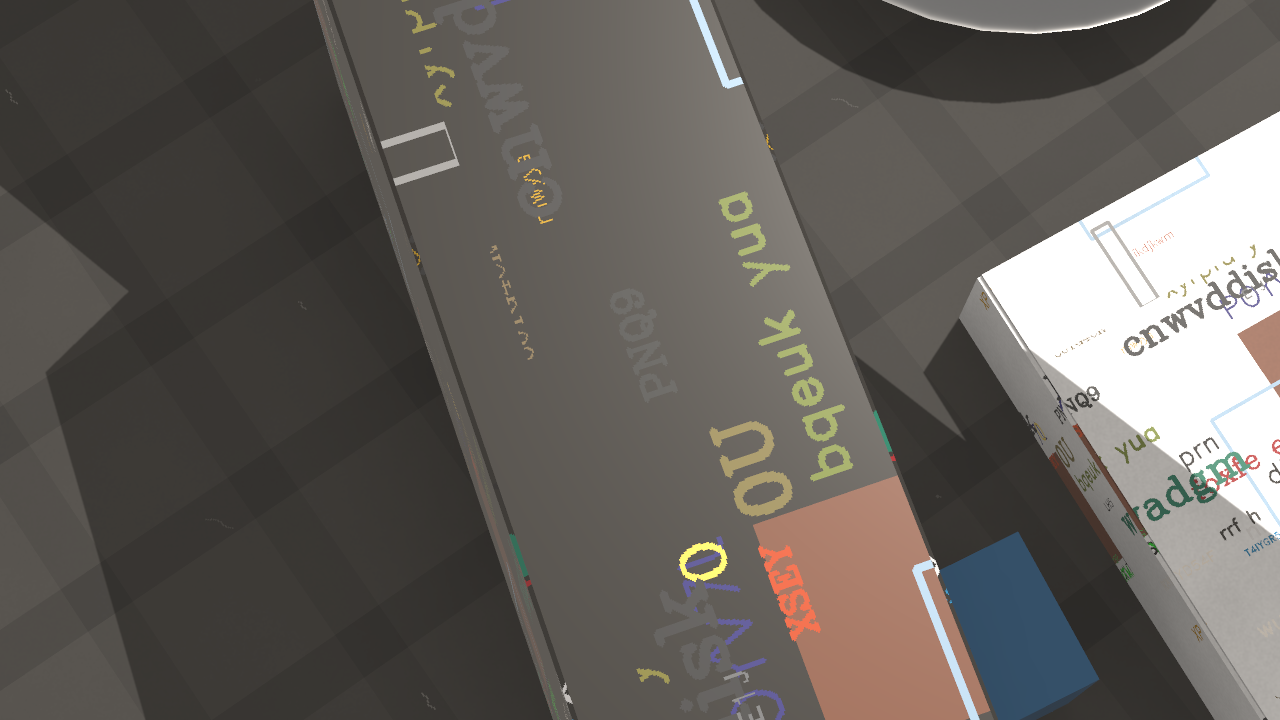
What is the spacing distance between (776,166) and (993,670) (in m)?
0.146

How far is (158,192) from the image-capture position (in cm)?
54.3

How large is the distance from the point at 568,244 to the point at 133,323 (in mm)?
190

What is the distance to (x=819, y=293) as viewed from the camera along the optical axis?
0.374 meters

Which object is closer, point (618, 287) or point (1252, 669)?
point (618, 287)

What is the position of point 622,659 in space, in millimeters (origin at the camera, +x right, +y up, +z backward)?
(-3, -47, -356)

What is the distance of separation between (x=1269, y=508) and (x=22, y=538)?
0.277 meters

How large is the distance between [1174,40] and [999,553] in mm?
150

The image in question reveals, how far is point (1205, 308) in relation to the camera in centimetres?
50.5

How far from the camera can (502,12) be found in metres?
0.388

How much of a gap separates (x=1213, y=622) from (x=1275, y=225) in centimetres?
9.2

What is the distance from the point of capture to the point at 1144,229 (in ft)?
1.675

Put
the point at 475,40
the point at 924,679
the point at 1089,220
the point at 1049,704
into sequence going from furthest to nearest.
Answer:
the point at 1089,220, the point at 1049,704, the point at 475,40, the point at 924,679

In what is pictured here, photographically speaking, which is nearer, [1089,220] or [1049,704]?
[1049,704]

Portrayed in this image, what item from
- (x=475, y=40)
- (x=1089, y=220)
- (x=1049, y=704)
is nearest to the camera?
(x=475, y=40)

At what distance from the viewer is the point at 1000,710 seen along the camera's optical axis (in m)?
0.474

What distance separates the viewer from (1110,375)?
1.643ft

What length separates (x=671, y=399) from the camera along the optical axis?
36.9cm

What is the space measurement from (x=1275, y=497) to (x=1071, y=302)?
2.39 inches

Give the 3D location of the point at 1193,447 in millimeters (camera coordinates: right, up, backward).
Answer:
(120, -19, -496)

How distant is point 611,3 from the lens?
1.276ft

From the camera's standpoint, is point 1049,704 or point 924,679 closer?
point 924,679

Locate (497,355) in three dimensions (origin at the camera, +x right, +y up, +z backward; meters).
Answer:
(-0.023, 0.001, -0.371)
